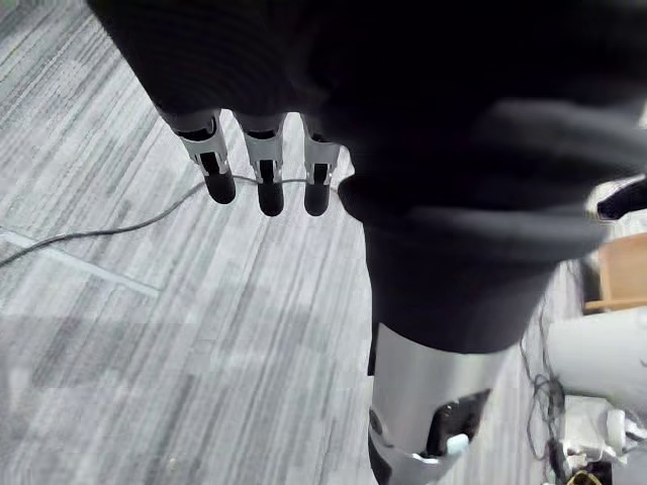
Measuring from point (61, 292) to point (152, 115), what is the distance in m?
0.363

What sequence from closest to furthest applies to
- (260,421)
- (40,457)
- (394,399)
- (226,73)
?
(226,73), (394,399), (40,457), (260,421)

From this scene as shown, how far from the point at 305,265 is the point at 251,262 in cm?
12.9

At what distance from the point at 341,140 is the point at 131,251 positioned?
23.94 inches

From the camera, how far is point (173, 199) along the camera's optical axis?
599 mm

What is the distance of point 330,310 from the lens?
72.6cm

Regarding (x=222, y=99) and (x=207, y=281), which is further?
(x=207, y=281)

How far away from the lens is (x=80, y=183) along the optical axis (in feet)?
1.738

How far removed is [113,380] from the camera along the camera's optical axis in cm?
50.8

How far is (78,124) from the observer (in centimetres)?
53.9

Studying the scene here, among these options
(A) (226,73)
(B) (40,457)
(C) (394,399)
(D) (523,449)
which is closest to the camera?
(A) (226,73)

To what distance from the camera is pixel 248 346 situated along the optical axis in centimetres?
61.9

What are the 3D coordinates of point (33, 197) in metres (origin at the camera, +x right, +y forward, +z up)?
(-0.481, 0.495, 0.090)

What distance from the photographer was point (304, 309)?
2.277 feet

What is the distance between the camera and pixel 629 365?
1.090m

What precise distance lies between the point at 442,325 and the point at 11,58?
794 mm

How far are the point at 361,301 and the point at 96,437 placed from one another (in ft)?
1.844

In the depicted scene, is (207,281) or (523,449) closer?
(207,281)

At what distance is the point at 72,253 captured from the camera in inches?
20.19

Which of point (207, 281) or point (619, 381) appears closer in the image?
point (207, 281)

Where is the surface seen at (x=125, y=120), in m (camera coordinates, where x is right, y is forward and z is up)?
(-0.386, 0.579, 0.250)

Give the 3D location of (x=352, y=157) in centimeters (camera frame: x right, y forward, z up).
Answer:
(0.5, 7.0, 2.2)

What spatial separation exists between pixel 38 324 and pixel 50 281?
0.224 feet
